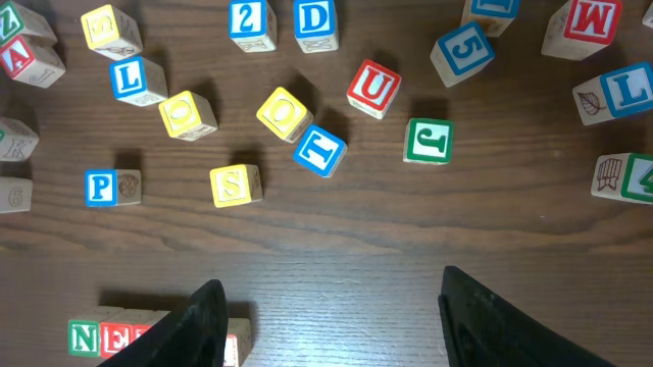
If this image had been mistakenly mirrored left-to-right, on which side of the wooden cube @ (112, 34) would the block @ (372, 91) appear, left or right?
Left
Swinging the camera left or right would put the wooden cube @ (112, 34) closer to the centre of view. Which is it?
Left
If the image is revealed gradually from the bottom up, which of the wooden cube @ (112, 34) or the block @ (372, 91) appears last?
The wooden cube
